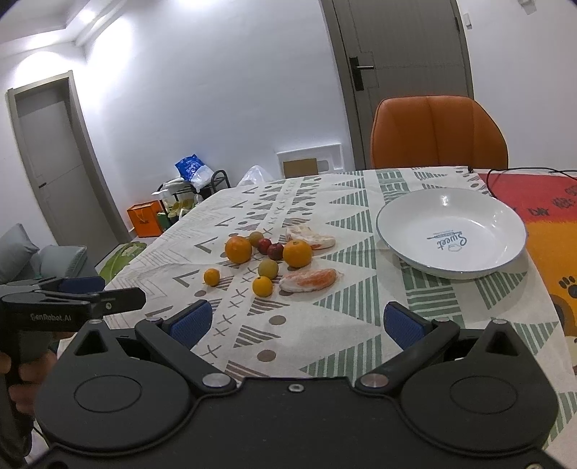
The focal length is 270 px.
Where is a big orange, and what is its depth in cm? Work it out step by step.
Location: (237, 248)
Edges: (224, 250), (252, 250)
Span in the image = 252 - 224 = 28 px
True span ≈ 4.0 cm
Depth = focal length * true span / span in the image = 270 * 4.0 / 28 = 38.6 cm
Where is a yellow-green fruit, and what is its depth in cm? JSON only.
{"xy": [267, 267], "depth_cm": 34.0}
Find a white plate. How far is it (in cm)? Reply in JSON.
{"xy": [449, 233], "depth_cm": 33.0}
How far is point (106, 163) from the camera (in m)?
2.22
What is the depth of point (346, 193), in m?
0.51
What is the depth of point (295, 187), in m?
0.61
